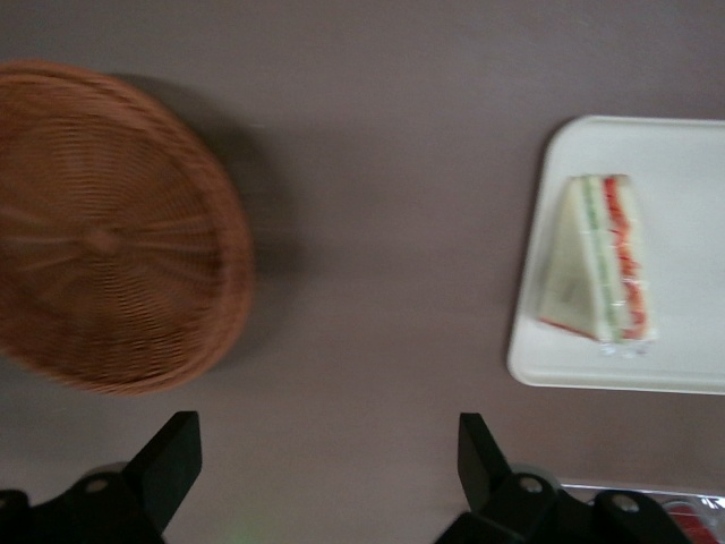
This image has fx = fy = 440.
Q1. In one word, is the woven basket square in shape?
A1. Round.

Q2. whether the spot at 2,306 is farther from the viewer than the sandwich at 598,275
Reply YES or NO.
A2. YES

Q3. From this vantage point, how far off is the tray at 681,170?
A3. About 14.8 inches

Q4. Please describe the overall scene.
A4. A round, reddish-brown wicker basket and a white tray holding a wrapped triangular sandwich rest on a plain greyish surface. Two black gripper fingers extend into view from the bottom edge. Part of a transparent item with something red inside is visible in the lower right corner.

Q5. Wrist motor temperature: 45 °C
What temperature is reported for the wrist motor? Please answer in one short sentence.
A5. The wrist motor temperature is 45 °C.

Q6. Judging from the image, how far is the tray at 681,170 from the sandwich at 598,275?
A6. About 5.5 inches

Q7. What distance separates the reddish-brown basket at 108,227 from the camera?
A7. About 15.8 inches

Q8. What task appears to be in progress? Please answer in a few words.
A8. Possibly moving the sandwich between containers.

